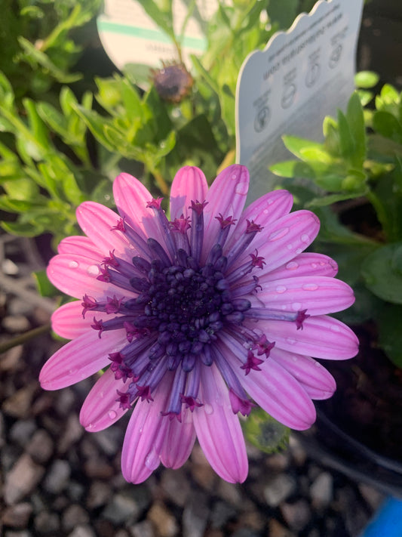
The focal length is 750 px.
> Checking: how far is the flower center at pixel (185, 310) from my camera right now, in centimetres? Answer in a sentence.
The estimated depth of the flower center at pixel (185, 310) from the camera is 14.7 centimetres.
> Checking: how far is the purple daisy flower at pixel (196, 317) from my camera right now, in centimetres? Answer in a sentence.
The estimated depth of the purple daisy flower at pixel (196, 317) from the camera is 14.6 centimetres.
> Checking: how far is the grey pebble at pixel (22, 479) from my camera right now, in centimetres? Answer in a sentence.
The estimated depth of the grey pebble at pixel (22, 479) from the camera is 22.4 centimetres.
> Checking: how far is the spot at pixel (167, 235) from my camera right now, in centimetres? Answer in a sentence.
The estimated depth of the spot at pixel (167, 235) from the camera is 14.4 centimetres.
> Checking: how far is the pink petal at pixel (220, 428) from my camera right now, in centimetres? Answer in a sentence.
The estimated depth of the pink petal at pixel (220, 428) from the camera is 14.0 centimetres.
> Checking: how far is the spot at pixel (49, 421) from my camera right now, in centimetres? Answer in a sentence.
The estimated depth of the spot at pixel (49, 421) from the camera is 23.5 centimetres.
